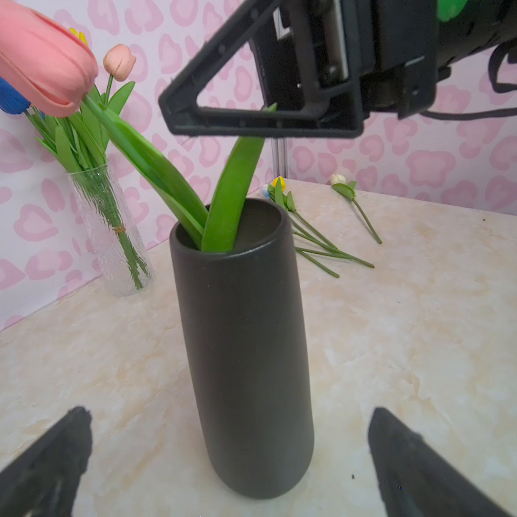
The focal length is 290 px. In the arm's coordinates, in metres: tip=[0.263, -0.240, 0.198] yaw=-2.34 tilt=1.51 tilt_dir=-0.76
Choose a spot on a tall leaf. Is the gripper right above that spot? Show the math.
Tall leaf: at (233, 197)
Spot straight below the gripper: below the picture
Error right in the picture ~ 0.011 m
Error up in the picture ~ 0.086 m
Picture right, in the arm's axes = (cos(yaw), sin(yaw)) = (cos(-2.34), sin(-2.34)) = (-0.696, -0.718)
Picture up, in the arm's axes = (-sin(yaw), cos(yaw)) = (0.718, -0.696)
Move = error right * picture right + error up * picture up = 0.011 * (-0.696, -0.718) + 0.086 * (0.718, -0.696) = (0.054, -0.068) m
New position = tip + move = (0.263, -0.240) + (0.054, -0.068) = (0.317, -0.308) m
Length of the move = sqrt(0.054**2 + (-0.068)**2) = 0.087 m
Lined up (within 0.02 m)? 0.087 >= 0.02, so no
